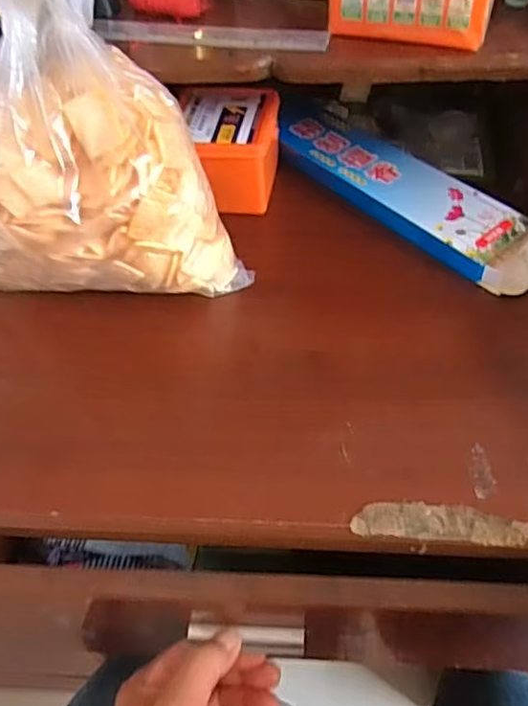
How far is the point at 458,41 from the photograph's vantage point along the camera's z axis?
0.417m

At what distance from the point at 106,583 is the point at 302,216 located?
1.056ft

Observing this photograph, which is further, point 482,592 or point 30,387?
point 30,387

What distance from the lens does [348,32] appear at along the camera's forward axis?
439 mm

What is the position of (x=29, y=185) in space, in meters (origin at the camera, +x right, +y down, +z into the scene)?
(-0.141, -0.101, 0.368)

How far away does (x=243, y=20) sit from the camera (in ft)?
1.719

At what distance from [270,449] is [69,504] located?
0.126 metres

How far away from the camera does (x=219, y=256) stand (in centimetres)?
44.9

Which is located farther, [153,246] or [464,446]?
[153,246]

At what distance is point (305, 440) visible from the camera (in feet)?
1.267

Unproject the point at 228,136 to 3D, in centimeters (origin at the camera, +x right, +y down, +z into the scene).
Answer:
(-2.9, -17.6, 48.8)

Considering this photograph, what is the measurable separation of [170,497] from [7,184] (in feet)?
0.695

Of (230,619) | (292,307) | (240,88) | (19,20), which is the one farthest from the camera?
(240,88)

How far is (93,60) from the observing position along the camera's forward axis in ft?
1.209

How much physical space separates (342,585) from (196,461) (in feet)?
0.382

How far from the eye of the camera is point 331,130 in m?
0.570

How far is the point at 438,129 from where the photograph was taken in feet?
1.887

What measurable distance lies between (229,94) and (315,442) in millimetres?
325

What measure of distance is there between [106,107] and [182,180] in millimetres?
63

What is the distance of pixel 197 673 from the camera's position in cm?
36.1

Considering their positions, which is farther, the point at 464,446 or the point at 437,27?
the point at 437,27

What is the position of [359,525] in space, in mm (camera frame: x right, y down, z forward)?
(55, 98, 345)

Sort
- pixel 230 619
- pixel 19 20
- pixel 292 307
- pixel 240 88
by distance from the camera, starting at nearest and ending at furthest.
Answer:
pixel 19 20, pixel 230 619, pixel 292 307, pixel 240 88
